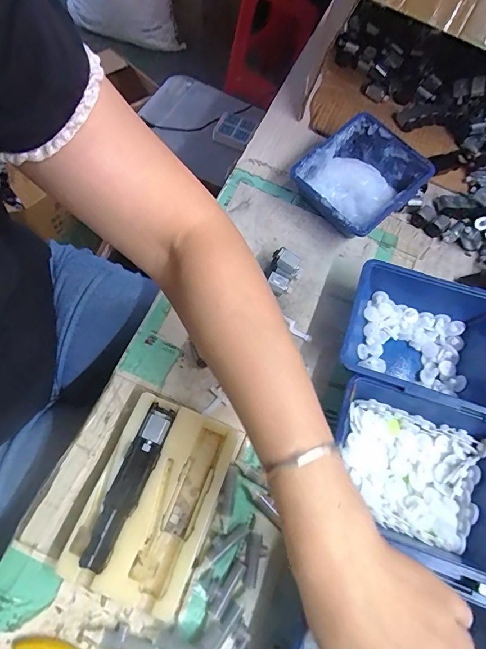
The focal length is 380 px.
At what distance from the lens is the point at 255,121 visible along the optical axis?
3.215ft

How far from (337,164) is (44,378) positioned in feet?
1.33

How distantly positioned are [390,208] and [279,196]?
4.92 inches

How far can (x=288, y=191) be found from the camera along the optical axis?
44.5 cm

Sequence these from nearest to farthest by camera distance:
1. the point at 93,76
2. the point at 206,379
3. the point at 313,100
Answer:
the point at 93,76 → the point at 206,379 → the point at 313,100

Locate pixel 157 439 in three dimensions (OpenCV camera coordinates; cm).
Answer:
(-6.8, 9.1, 29.8)

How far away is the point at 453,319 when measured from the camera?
38.3cm

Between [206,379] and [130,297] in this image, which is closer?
[206,379]

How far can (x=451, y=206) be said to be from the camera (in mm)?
461

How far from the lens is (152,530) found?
28.0 cm

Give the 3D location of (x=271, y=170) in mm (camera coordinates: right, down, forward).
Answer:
(35, -188, 459)

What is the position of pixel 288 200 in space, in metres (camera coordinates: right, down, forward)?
(0.054, -0.147, 0.446)

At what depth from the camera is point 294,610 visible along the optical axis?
28.8cm

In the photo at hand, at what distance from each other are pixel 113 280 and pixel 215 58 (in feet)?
4.42

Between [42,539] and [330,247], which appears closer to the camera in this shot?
[42,539]

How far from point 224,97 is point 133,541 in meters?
1.10

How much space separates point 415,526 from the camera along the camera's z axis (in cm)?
29.7

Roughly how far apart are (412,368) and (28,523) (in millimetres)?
360

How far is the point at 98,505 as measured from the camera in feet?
0.93

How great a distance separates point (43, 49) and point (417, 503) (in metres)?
0.38

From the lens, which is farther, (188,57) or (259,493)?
(188,57)

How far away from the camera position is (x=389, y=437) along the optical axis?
333 millimetres

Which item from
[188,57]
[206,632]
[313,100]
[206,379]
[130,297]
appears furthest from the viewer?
[188,57]
